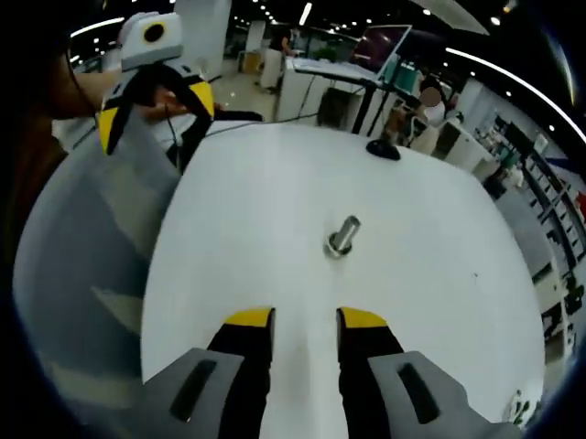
quick check: the point at (428, 151) or the point at (330, 319) closer to cam?
=> point at (330, 319)
quick check: the point at (201, 187) or the point at (403, 73) closer to cam?
=> point at (201, 187)
quick check: the point at (276, 358) or the point at (280, 140) closer to cam?
=> point at (276, 358)
Please report the distance between the lens and the point at (329, 121). (Unit: centimetres) Leave out the unit.
=> 188.7
